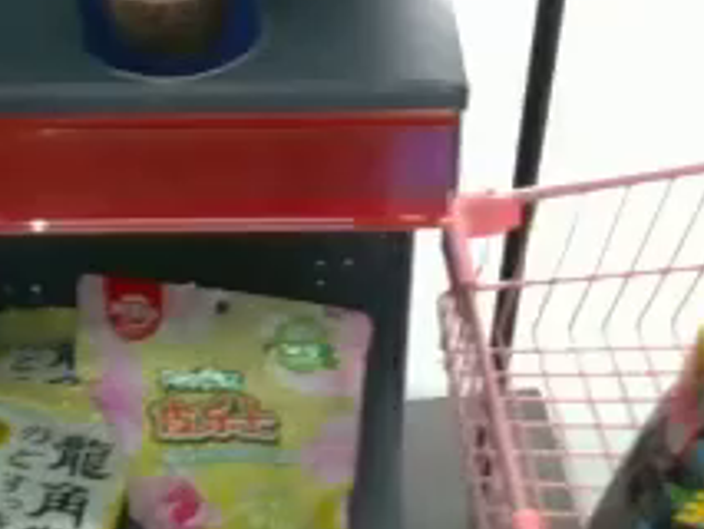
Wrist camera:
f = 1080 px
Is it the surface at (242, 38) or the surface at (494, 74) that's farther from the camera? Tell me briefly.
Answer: It would be the surface at (494, 74).
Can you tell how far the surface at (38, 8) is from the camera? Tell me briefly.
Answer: The depth is 40.7 cm.
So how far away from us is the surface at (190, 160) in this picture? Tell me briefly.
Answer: I'd estimate 36.9 cm.
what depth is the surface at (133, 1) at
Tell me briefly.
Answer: 35.0 cm, roughly.
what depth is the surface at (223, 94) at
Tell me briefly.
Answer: Depth: 36.6 cm.
